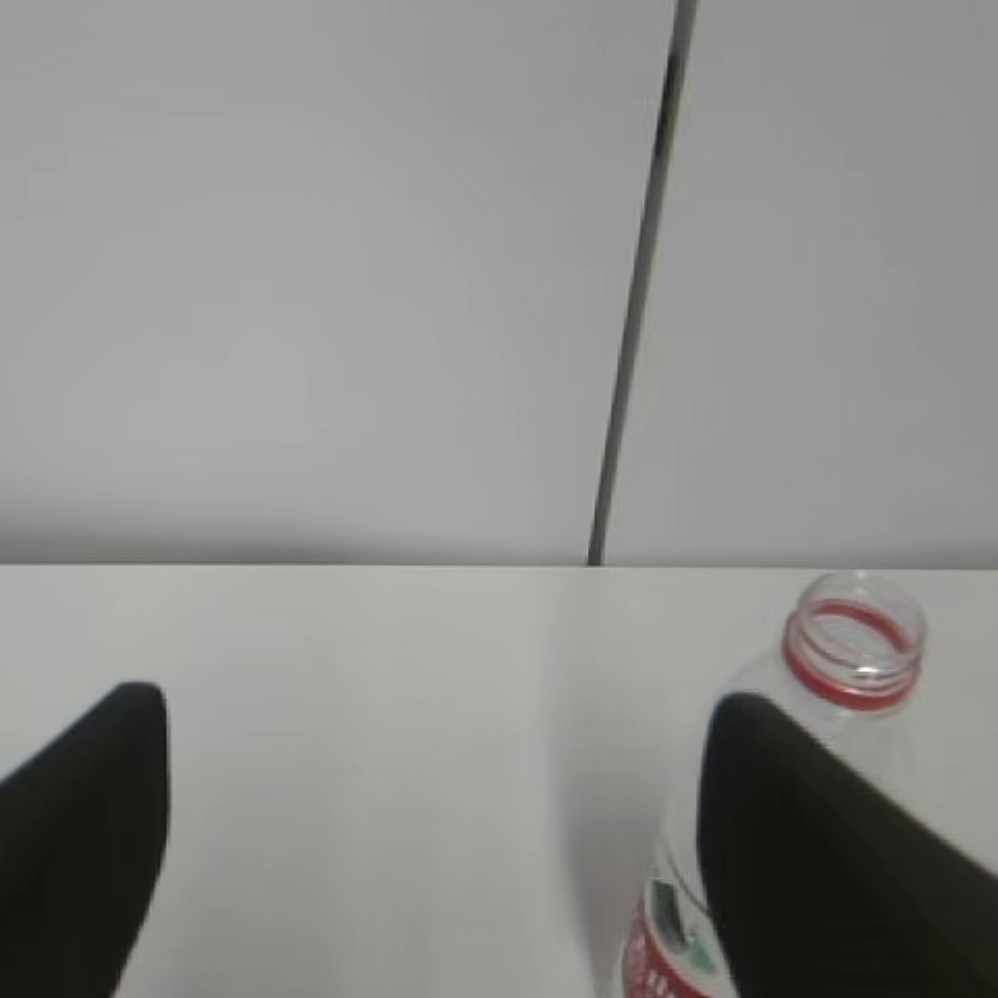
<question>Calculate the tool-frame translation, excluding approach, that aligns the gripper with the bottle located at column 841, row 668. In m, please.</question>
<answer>Right by 0.09 m, down by 0.05 m.</answer>
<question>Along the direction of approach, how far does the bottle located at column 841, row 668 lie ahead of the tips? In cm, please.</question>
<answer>10 cm.</answer>
